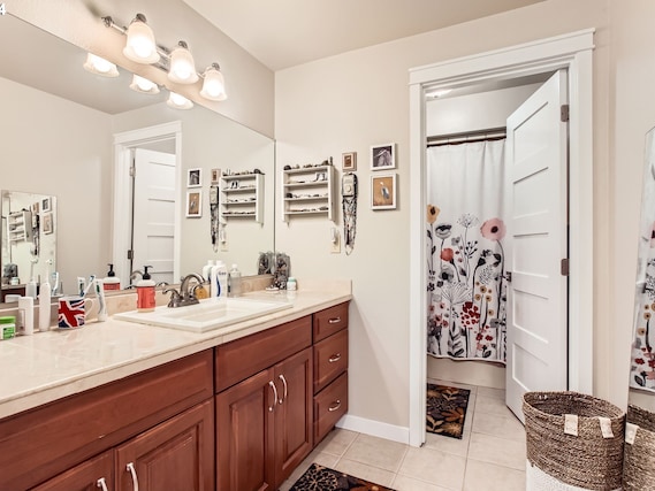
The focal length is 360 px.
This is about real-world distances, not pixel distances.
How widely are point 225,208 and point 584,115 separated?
2.05 m

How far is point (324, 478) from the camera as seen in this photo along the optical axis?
1.82 m

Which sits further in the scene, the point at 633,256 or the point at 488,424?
the point at 488,424

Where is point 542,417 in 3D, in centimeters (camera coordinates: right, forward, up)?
(93, 155, -74)

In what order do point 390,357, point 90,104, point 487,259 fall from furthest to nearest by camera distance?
point 487,259 > point 390,357 > point 90,104

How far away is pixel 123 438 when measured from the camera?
0.98m

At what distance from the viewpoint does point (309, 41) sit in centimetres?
226

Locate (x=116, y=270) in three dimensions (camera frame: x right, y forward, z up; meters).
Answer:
(-0.97, 1.63, -0.12)

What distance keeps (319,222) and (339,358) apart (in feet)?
2.96

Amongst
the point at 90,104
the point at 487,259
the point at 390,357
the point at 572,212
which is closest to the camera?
the point at 90,104

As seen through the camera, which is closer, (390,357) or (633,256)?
(633,256)

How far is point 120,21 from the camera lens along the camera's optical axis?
1571mm

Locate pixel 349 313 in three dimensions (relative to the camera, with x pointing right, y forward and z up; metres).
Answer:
(0.14, 2.36, -0.45)

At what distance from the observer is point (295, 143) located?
8.40 ft

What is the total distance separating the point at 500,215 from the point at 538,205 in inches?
31.7

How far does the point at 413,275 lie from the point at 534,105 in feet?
4.42

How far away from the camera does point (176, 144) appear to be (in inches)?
75.2

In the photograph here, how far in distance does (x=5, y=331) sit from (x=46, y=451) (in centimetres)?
61

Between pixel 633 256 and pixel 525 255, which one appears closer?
pixel 633 256

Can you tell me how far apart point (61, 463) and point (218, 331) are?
1.80 feet

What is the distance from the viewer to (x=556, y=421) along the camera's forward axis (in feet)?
4.96

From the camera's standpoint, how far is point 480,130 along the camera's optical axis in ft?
10.1

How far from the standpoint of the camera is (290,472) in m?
1.72
